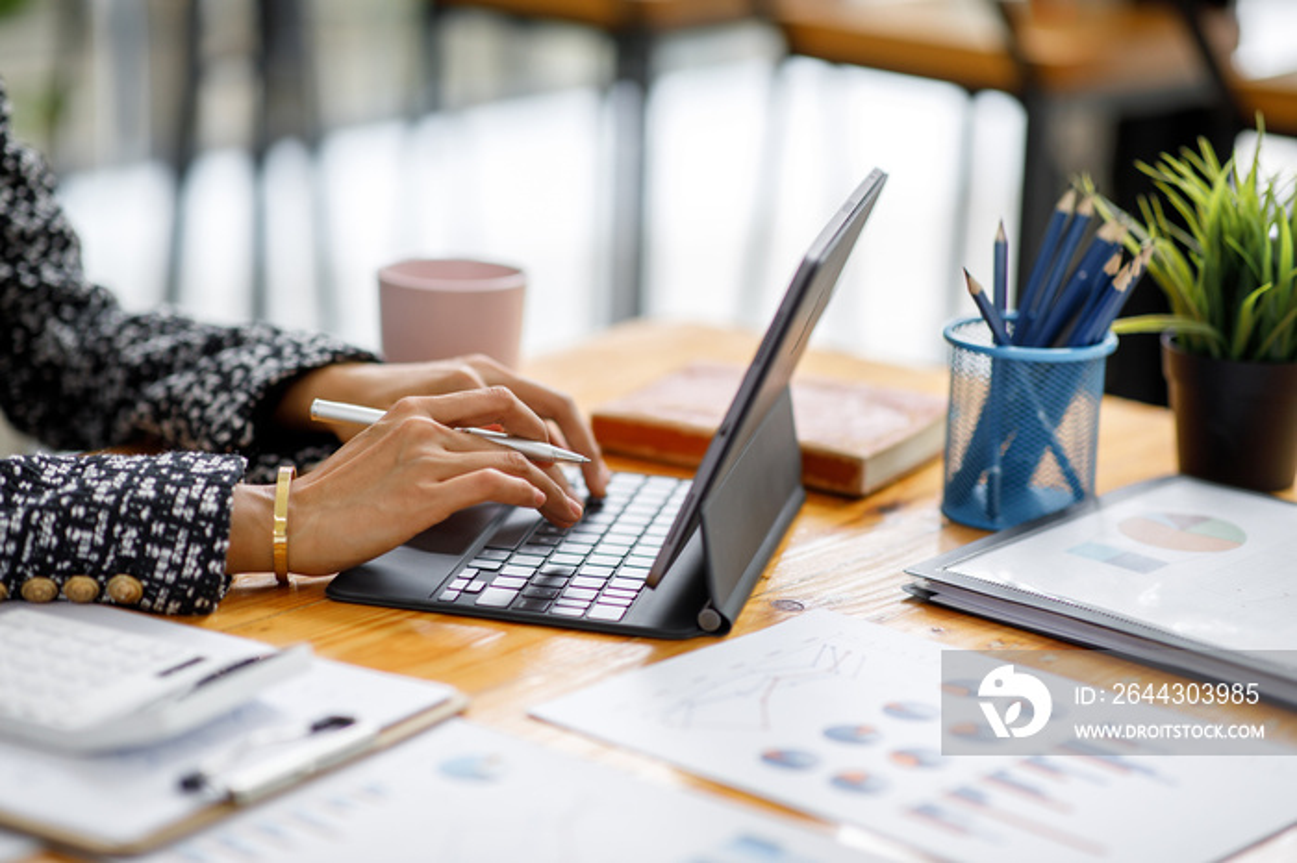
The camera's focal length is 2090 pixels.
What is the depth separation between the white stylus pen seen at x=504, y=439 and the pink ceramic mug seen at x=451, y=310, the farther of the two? About 16.8cm.
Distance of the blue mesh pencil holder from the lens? About 112.4cm.
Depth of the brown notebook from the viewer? About 126.2cm.
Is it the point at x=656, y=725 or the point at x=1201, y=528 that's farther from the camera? The point at x=1201, y=528.
